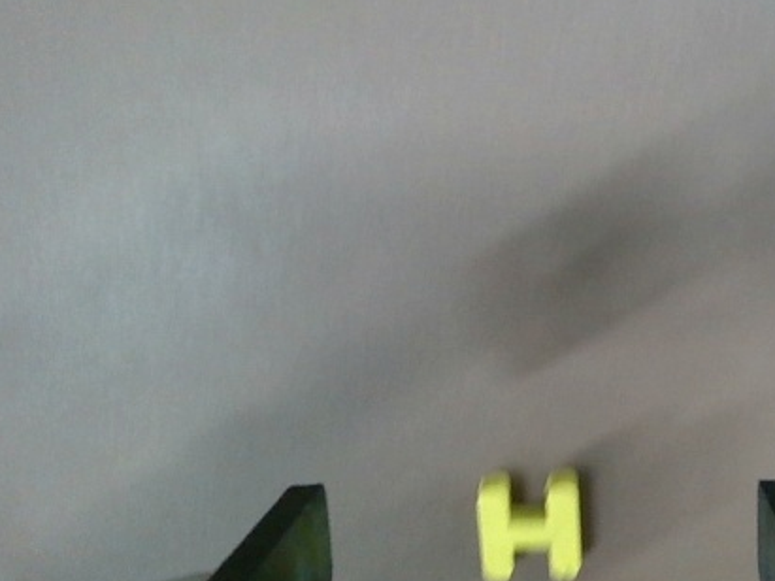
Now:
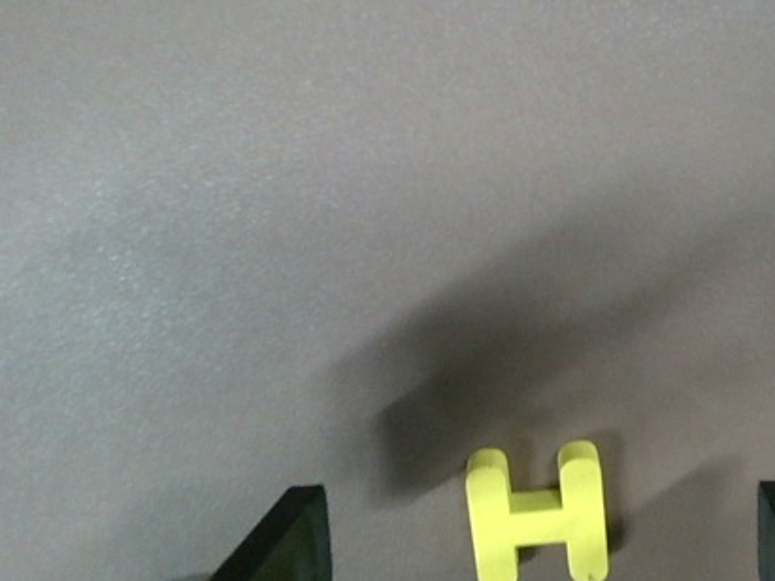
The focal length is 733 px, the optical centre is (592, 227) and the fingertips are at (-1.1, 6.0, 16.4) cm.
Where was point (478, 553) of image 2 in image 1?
[483, 546]
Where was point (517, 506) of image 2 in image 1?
[515, 513]
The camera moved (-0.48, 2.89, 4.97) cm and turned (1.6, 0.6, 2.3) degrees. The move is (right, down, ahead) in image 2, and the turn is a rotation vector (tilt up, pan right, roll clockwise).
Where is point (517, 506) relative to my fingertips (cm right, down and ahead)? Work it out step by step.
Same point in image 1: (515, 513)
Lens distortion: small
Without the rotation = (515, 513) rotated by (-1.6, -0.6, -2.3) degrees = (518, 540)
Disparity in y = 540 − 506 = 34 px
Pixels from centre = 540 − 227 = 313 px
Depth = (focal length × move down − pixels from centre × move ahead) / disparity = (733 × 2.89 − 313 × 4.97) / 34 = (2118.37 − 1555.61) / 34 = 562.76 / 34 = 16.6 cm
Right of the camera = (x − centre x) × depth / focal length = (517 − 592) × 16.6 / 733 = -1.7 cm
Down from the camera = (y − centre y) × depth / focal length = (506 − 227) × 16.6 / 733 = 6.3 cm
Offset = (right, down, depth) − fingertips = (-1.7, 6.3, 16.6) − (-1.1, 6.0, 16.4) = (-0.6, 0.3, 0.2) cm
Between the fingers? yes
